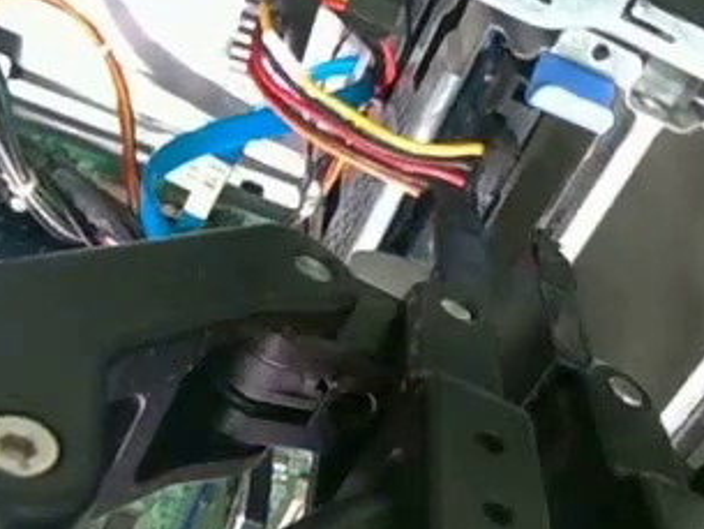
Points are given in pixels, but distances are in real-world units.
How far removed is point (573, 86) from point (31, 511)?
0.13 metres

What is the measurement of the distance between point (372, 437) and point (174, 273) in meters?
0.03

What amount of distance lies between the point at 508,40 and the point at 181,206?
0.16m

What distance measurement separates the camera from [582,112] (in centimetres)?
17.2

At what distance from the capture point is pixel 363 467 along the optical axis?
10.3 cm

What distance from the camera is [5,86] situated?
26.2cm

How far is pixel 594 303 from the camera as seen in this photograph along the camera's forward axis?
303 mm

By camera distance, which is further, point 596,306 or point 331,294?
point 596,306

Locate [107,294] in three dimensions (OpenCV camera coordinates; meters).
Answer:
(-0.024, 0.003, 0.091)

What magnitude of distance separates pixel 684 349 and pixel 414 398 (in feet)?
0.48

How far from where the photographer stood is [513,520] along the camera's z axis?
0.08 m

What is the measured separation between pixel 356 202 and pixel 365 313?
0.386 ft

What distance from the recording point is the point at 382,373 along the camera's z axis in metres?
0.12

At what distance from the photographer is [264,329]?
106 millimetres

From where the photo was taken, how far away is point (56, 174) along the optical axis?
0.28 m

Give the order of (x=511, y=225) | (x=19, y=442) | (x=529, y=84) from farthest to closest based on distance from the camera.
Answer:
(x=511, y=225) → (x=529, y=84) → (x=19, y=442)

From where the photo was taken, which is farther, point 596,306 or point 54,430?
point 596,306

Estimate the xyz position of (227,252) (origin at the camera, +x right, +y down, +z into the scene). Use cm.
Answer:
(-1.4, -0.1, 10.9)

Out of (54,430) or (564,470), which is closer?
(54,430)

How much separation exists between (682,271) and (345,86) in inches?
4.20

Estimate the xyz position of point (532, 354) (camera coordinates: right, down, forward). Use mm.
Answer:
(26, 13, 132)

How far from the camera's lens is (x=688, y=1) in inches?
5.90

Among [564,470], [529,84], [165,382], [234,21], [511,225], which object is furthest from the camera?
[234,21]
